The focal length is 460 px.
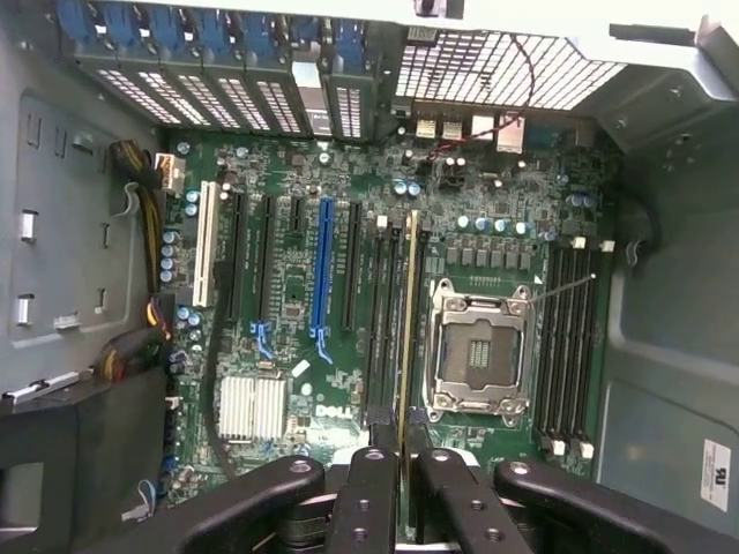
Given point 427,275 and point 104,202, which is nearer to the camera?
point 104,202

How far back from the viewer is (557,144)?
325 mm

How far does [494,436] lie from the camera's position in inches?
13.02

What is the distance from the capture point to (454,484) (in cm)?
9.4

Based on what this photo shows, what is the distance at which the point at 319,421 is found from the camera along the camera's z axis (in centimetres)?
32.8

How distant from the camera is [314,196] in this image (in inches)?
12.81

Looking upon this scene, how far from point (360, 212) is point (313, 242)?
40 millimetres

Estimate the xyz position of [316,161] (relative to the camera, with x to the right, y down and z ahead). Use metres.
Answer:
(-0.037, -0.087, 0.325)

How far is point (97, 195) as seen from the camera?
0.837 feet

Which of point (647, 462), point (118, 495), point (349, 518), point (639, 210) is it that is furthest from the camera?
point (639, 210)

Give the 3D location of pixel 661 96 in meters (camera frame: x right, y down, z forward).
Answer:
(0.145, -0.092, 0.222)

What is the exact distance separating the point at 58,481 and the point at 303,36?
0.765 feet

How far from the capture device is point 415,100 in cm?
28.7

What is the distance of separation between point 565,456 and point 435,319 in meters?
0.139

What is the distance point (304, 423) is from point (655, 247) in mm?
265

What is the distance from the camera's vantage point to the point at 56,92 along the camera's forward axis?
8.42 inches

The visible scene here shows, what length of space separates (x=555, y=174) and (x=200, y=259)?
0.259 meters

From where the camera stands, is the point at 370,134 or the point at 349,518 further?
the point at 370,134

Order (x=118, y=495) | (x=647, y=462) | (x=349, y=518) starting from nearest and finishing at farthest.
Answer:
(x=349, y=518) → (x=118, y=495) → (x=647, y=462)

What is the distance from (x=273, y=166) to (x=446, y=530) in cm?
28.5

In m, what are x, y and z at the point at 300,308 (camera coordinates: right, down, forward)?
(-0.048, 0.019, 0.327)

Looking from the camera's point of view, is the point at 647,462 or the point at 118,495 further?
the point at 647,462

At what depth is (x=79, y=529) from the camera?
217 mm
